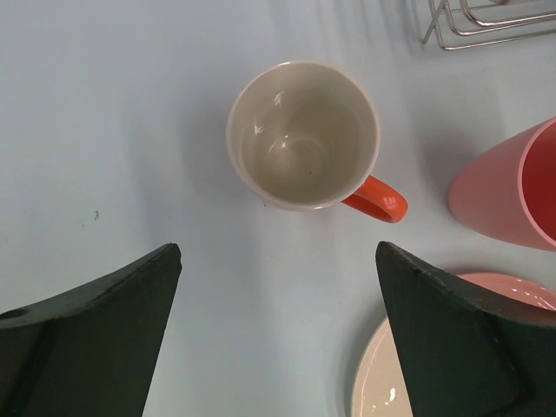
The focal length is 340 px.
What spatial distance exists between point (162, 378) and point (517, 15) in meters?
0.421

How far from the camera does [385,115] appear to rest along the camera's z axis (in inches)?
11.03

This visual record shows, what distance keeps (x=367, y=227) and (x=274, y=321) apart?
107mm

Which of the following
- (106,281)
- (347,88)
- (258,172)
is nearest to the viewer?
(106,281)

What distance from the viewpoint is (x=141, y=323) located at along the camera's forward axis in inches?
4.30

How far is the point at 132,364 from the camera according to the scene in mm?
103

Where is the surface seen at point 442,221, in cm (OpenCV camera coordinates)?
(13.2, 0.8, 27.6)

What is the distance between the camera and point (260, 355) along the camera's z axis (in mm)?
274

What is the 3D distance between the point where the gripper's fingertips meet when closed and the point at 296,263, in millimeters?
130

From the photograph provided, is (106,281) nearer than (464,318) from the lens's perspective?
No

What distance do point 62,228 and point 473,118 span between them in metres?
0.354

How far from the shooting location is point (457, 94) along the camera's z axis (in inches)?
11.02

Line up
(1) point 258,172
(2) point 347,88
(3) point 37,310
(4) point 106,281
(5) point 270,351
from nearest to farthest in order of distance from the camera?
(3) point 37,310 → (4) point 106,281 → (2) point 347,88 → (1) point 258,172 → (5) point 270,351

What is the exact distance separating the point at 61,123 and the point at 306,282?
0.804 feet

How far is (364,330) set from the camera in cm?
27.3

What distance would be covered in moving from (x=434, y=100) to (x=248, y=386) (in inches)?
11.02

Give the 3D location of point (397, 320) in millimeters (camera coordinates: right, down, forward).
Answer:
(43, 40, 124)

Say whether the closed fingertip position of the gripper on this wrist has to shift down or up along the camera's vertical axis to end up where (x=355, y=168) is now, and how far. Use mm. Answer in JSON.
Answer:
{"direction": "up", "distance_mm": 42}

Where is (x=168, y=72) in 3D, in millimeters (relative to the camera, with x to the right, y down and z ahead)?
(-94, -117, 284)

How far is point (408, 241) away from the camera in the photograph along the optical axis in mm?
276

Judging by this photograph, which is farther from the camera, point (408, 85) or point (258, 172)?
point (408, 85)

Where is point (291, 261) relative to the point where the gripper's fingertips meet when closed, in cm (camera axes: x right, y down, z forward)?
(1.0, 2.3, 12.7)

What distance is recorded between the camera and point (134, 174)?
28.2 centimetres

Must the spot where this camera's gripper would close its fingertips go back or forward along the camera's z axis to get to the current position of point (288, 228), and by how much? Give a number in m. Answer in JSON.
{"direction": "forward", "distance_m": 0.128}

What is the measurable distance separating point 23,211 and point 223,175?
0.561 feet

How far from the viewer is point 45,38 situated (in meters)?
0.287

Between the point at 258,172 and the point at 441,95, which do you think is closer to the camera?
the point at 258,172
